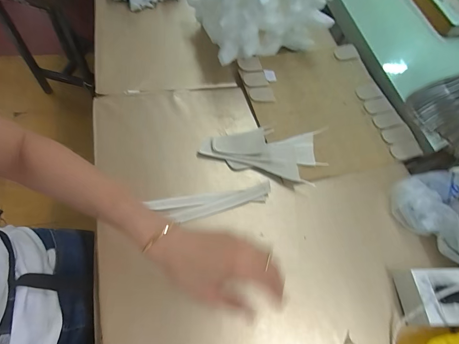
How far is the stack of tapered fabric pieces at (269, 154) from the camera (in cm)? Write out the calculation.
Opposite edges: (197, 153), (325, 163)
Physical size: about 21.8 cm
Size in pixels = sqrt((325 - 197)^2 + (163 - 153)^2) = 128 px
Focal length: about 270 px
Distance = focal length * physical size / size in pixels = 270 * 21.8 / 128 = 46.0 cm
